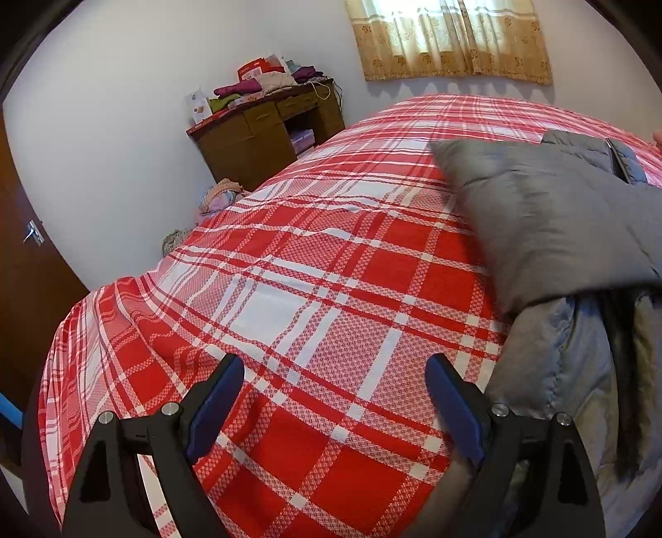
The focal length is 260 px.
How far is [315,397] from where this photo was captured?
117mm

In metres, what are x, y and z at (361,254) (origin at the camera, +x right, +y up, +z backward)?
(0.019, 0.021, -0.179)

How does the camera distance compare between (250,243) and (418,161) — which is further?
(418,161)

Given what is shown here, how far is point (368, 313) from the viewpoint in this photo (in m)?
0.14

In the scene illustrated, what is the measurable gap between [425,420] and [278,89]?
6.396 ft

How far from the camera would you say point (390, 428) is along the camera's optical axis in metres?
0.10

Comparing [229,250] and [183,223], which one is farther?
[183,223]

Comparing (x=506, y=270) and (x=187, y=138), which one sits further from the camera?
(x=187, y=138)

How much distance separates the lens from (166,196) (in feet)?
4.56

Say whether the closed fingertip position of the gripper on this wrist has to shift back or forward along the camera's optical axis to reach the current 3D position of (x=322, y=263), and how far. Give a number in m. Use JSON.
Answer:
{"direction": "forward", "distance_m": 0.052}

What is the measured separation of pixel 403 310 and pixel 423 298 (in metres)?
0.01

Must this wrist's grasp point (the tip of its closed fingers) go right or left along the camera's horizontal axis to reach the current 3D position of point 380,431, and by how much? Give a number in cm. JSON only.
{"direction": "right", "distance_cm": 2.0}

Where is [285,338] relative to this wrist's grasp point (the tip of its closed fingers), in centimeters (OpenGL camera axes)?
(-2.9, 0.3, -1.5)

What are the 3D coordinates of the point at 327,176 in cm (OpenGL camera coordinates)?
(-1.0, 13.5, -30.2)

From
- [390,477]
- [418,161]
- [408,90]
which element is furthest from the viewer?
[408,90]

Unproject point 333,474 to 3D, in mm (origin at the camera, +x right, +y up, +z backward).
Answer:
(0, -82, -89)

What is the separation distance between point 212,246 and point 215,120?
1492 mm

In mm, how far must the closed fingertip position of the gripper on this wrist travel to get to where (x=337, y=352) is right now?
2

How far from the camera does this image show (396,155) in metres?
0.31

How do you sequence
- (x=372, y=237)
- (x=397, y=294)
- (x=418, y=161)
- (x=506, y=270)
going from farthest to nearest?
(x=418, y=161), (x=372, y=237), (x=397, y=294), (x=506, y=270)

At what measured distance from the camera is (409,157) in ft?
0.98

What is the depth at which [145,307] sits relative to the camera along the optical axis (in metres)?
0.22

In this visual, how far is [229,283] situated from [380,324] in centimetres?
12.6

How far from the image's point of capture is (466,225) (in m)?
0.18

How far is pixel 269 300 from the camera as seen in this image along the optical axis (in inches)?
6.73

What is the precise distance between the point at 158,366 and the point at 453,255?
234 millimetres

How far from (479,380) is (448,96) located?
1.15 meters
